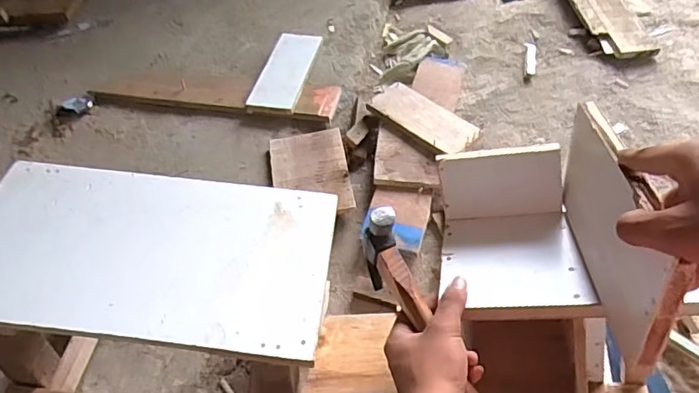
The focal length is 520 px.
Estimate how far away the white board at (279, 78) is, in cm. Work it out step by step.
Opposite edges: (306, 35), (266, 112)
Real size ≈ 19.5 cm
Apparent size = sqrt((306 - 266)^2 + (112 - 35)^2) = 87 px
Depth = focal length * real size / apparent size = 520 * 19.5 / 87 = 116.6 cm
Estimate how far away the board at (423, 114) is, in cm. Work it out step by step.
Opposite edges: (378, 93), (468, 146)
Real size ≈ 21.1 cm
Apparent size = sqrt((468 - 378)^2 + (146 - 93)^2) = 104 px
Depth = focal length * real size / apparent size = 520 * 21.1 / 104 = 105.5 cm
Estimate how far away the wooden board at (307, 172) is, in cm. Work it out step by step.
Opposite edges: (324, 129), (339, 213)
Real size ≈ 16.2 cm
Apparent size = sqrt((339 - 324)^2 + (213 - 129)^2) = 85 px
Depth = focal length * real size / apparent size = 520 * 16.2 / 85 = 99.1 cm
